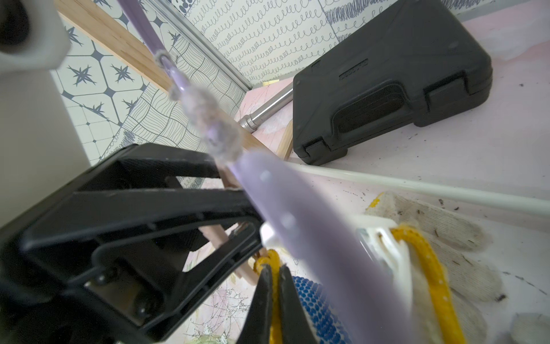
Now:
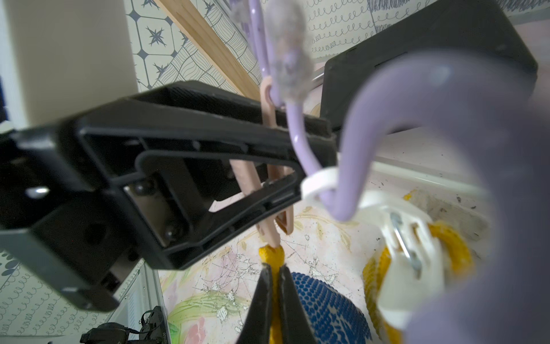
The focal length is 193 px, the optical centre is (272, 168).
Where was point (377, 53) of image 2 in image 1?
[340, 63]
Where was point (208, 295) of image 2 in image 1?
[200, 341]
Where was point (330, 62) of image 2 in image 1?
[297, 77]
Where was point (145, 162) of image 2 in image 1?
moved
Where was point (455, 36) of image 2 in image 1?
[409, 39]
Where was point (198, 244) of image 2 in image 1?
moved
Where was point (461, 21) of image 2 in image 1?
[413, 23]
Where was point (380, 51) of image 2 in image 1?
[342, 61]
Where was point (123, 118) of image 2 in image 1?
moved
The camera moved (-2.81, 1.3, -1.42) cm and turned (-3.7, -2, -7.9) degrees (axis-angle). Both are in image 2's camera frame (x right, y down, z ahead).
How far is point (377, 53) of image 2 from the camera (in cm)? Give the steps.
Match in image 1: (340, 63)
Lens distortion: small, but non-square pixels can throw off triangulation
Depth by eye ≈ 31.4 cm
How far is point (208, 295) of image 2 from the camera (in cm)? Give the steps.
Match in image 1: (200, 341)
Lens distortion: small, but non-square pixels can throw off triangulation
Depth by eye ≈ 39.0 cm
